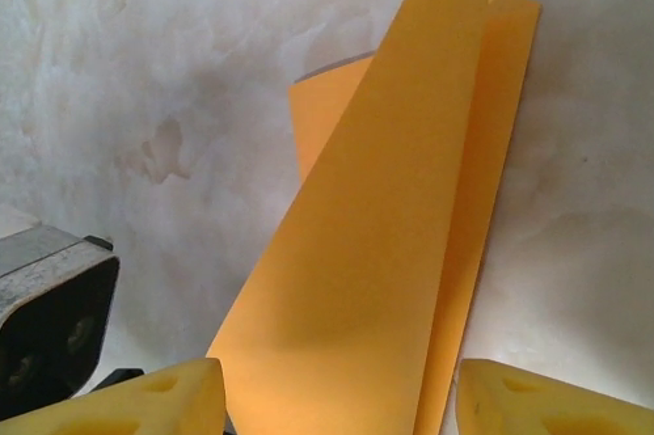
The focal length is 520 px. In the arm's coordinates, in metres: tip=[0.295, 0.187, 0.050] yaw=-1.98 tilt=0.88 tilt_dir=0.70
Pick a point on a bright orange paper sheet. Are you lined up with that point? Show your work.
Bright orange paper sheet: pixel (290, 347)
Spot straight below the gripper: (402, 358)
Error right in the image: about -0.016 m
Error up in the image: about 0.002 m
Image right, in the arm's axes = (cos(yaw), sin(yaw)) = (cos(-1.98), sin(-1.98)) = (-0.398, -0.917)
Image up, in the arm's axes = (-sin(yaw), cos(yaw)) = (0.917, -0.398)
Move = error right * image right + error up * image up = -0.016 * (-0.398, -0.917) + 0.002 * (0.917, -0.398) = (0.008, 0.014) m
Target = tip + move = (0.295, 0.187) + (0.008, 0.014) = (0.303, 0.201) m
Distance to move = sqrt(0.008^2 + 0.014^2) = 0.016 m
Lined up (within 0.02 m)? 0.016 < 0.02, so yes
